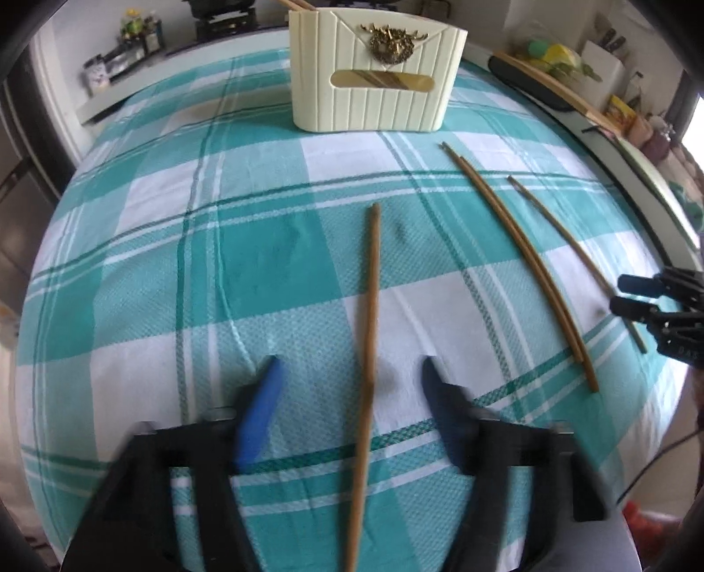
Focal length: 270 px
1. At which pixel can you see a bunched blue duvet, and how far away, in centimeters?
Not found.
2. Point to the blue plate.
Not in view.
